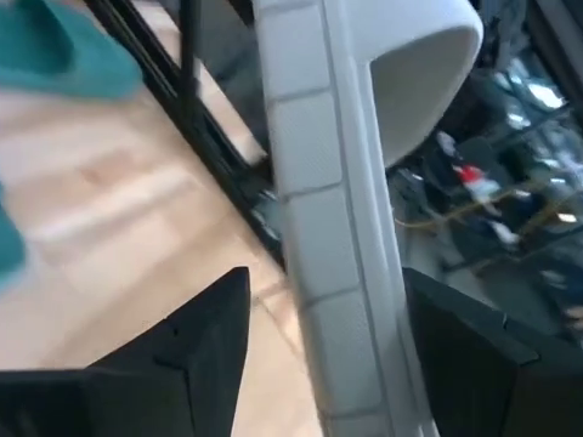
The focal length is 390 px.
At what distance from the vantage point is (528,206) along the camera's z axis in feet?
13.06

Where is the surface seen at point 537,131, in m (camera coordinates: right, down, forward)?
(2.373, -0.838, 3.757)

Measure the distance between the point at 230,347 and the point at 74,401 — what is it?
4.6cm

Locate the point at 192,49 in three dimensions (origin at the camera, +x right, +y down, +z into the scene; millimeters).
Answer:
(-132, -226, 526)

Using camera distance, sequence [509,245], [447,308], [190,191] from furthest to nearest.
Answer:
[509,245] > [190,191] > [447,308]

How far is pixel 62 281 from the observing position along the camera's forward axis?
1.121ft

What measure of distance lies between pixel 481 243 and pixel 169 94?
434.3 cm

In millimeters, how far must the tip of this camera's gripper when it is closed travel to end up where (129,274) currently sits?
337

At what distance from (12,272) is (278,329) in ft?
0.89

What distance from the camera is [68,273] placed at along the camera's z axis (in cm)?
34.9

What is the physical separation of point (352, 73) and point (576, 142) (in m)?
4.53

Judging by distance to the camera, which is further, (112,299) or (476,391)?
(112,299)

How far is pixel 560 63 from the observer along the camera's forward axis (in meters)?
3.51

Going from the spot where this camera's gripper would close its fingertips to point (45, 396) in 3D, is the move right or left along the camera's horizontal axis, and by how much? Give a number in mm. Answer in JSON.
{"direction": "left", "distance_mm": 34}

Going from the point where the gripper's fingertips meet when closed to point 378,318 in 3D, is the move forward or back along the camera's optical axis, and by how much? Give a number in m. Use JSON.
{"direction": "back", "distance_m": 0.024}

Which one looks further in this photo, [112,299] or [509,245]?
[509,245]

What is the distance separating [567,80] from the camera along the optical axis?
353.5 centimetres

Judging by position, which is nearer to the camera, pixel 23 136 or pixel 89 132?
pixel 23 136

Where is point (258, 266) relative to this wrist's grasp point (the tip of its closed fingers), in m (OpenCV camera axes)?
(-0.059, 0.050, 0.456)

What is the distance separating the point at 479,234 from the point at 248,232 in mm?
4218

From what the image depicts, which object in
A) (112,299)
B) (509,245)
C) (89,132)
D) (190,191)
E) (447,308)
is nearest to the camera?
(447,308)

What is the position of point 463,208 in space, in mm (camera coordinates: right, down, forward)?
(1838, -112, 4201)

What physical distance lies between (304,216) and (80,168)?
1.299ft

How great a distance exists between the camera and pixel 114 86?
46.9 centimetres

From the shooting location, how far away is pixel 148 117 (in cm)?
53.3

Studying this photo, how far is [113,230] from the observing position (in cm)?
40.7

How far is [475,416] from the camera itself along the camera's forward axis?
0.243ft
